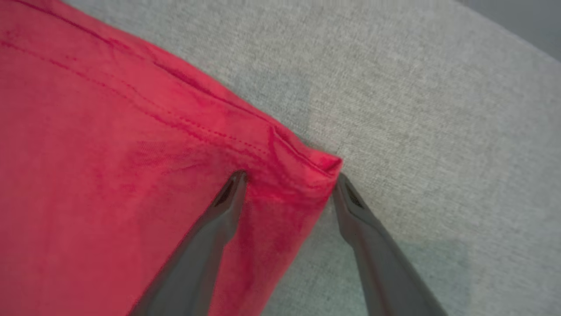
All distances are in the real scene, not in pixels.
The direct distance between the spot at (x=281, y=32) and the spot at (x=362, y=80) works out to 0.05 metres.
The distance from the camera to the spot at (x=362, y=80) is 0.11 metres.
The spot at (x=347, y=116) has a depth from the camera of 0.11 metres.
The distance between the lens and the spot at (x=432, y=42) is 0.10 metres.
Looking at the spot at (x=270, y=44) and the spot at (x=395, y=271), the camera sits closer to the spot at (x=395, y=271).
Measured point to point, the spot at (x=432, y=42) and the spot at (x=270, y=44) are 0.08 metres apart.
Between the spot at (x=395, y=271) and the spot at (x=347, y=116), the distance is 0.07 metres.
